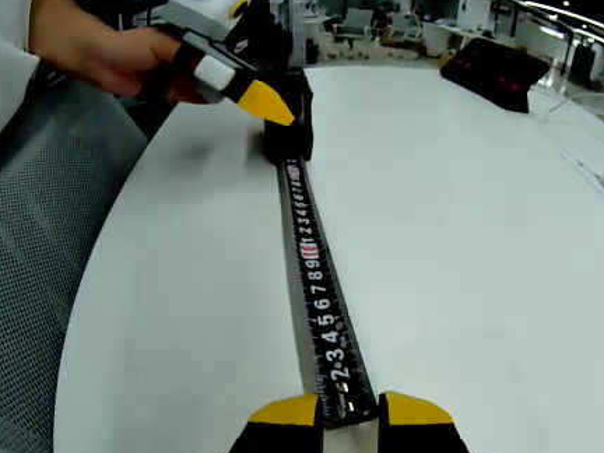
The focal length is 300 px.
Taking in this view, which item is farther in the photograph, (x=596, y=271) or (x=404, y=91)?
(x=404, y=91)

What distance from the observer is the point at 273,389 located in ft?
0.423

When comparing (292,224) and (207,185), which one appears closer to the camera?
(292,224)

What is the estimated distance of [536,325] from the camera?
130 mm

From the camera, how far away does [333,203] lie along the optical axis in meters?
0.238

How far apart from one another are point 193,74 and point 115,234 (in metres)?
0.155

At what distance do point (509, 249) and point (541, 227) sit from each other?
0.181ft

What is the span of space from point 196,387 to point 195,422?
19 mm

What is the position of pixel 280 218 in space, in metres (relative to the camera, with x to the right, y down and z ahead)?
(-0.017, -0.006, 0.227)

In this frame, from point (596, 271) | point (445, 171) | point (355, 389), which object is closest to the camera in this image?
point (355, 389)

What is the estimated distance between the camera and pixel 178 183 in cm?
28.6

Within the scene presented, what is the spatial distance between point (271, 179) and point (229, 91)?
0.298ft

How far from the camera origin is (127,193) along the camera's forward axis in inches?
11.25

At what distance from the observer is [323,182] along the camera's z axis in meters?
0.262

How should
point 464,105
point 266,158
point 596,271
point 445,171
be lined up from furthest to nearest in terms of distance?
point 464,105
point 266,158
point 445,171
point 596,271

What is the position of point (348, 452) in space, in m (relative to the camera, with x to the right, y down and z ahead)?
(0.016, 0.100, 0.102)

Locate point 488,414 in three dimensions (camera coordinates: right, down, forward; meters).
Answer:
(0.088, 0.093, 0.102)

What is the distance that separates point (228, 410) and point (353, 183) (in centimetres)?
20.2

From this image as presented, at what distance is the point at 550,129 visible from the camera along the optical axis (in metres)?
0.364

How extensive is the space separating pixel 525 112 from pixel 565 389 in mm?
522

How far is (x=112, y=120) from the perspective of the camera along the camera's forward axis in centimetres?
33.0

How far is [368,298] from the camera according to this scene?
0.164 metres

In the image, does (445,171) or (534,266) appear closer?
(534,266)
